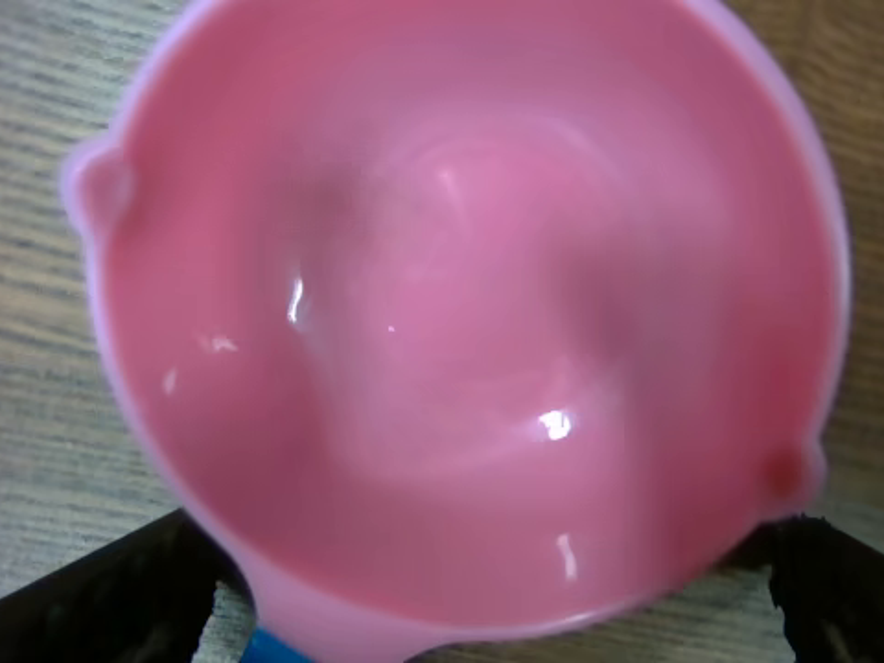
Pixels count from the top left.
Viewed through the wrist-mounted camera, the pink scoop near <455, 214> is displaced vertically from the gripper's boresight by 5 centimetres up.
